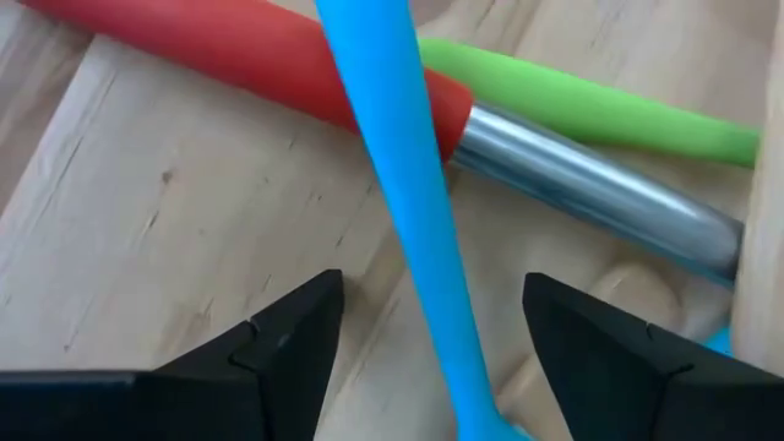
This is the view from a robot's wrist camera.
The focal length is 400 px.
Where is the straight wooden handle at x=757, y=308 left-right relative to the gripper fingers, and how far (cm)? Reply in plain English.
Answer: 7.9 centimetres to the right to line up with the straight wooden handle at x=757, y=308.
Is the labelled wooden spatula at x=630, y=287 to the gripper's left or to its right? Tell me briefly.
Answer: Going by the photo, right.
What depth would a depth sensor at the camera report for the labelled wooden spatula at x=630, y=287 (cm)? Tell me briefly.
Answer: I'd say 11.6 centimetres.
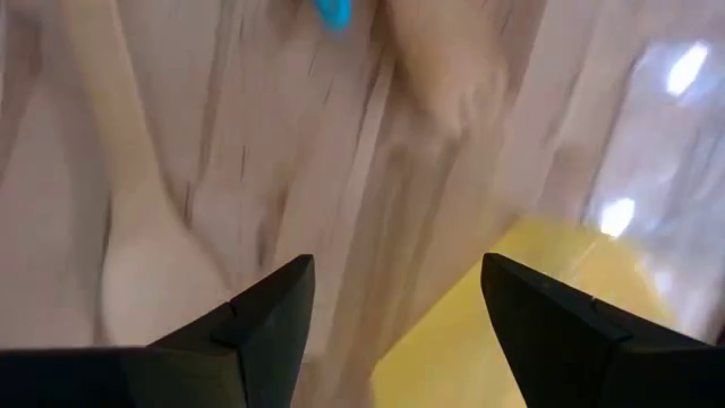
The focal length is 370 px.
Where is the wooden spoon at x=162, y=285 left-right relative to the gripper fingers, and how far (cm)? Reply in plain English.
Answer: 12.7 centimetres to the left to line up with the wooden spoon at x=162, y=285.
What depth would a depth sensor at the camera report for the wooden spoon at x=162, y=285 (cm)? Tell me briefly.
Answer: I'd say 20.5 centimetres.
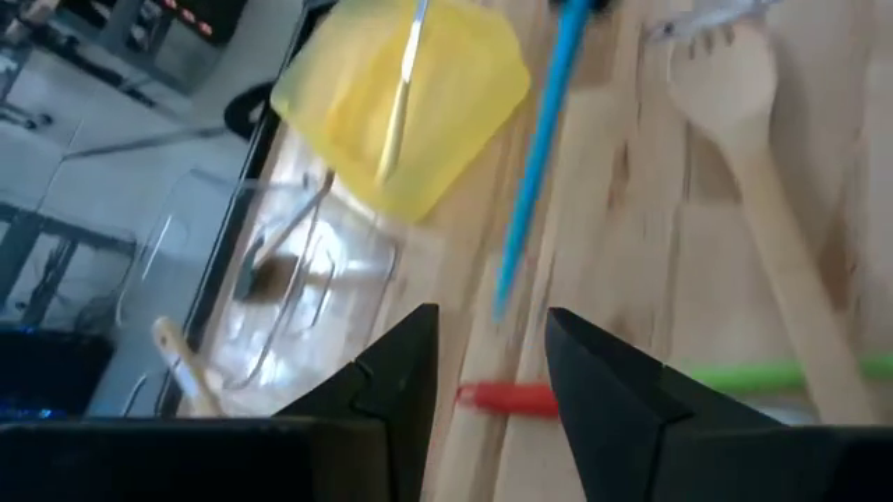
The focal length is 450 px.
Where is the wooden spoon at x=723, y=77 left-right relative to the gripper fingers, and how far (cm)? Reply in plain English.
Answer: 18.4 centimetres to the right to line up with the wooden spoon at x=723, y=77.
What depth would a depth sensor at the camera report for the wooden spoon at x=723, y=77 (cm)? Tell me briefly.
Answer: I'd say 31.9 centimetres.
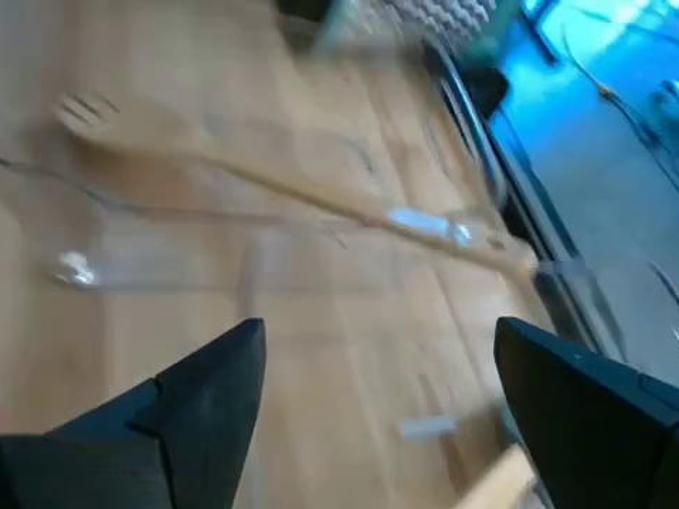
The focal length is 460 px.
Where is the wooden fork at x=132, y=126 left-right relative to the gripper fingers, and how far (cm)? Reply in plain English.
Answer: 15.3 centimetres to the left to line up with the wooden fork.
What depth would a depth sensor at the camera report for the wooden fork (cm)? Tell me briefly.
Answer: I'd say 30.6 centimetres.
